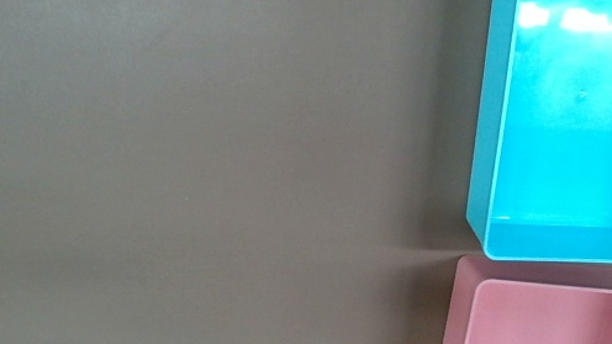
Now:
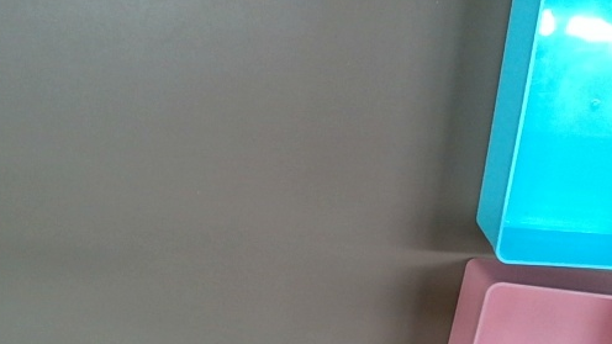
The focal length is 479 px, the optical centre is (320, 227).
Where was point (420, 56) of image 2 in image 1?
[402, 54]
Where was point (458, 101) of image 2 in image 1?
[442, 98]
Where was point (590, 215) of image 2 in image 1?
[581, 208]
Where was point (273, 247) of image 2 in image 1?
[263, 250]
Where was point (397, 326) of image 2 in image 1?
[391, 325]
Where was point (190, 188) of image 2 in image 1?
[178, 194]
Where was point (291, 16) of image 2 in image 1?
[271, 19]
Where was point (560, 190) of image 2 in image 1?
[550, 184]
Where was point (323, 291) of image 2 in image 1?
[315, 293]
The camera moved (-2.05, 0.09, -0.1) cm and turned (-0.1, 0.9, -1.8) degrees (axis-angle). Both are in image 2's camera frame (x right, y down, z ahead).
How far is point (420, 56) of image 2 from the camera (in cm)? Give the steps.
In image 1: (402, 54)
Lens distortion: small
Without the rotation = (402, 54) rotated by (0.1, -0.9, 1.8) degrees = (400, 56)
Disparity in x = 400 - 420 = -20 px
Pixels from centre = 400 - 320 = 80 px
Depth = (focal length * move right - pixels from centre * move ahead) / disparity = (479 * (-2.05) - 80 * (-0.1)) / (-20) = (-981.95 - (-8)) / (-20) = -973.95 / (-20) = 48.7 cm
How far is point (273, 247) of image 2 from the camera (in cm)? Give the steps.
In image 1: (263, 250)
Lens distortion: small
Without the rotation = (263, 250) rotated by (0.1, -0.9, 1.8) degrees = (255, 247)
Disparity in x = 255 - 273 = -18 px
Pixels from centre = 255 - 320 = -65 px
Depth = (focal length * move right - pixels from centre * move ahead) / disparity = (479 * (-2.05) - (-65) * (-0.1)) / (-18) = (-981.95 - 6.5) / (-18) = -988.45 / (-18) = 54.9 cm
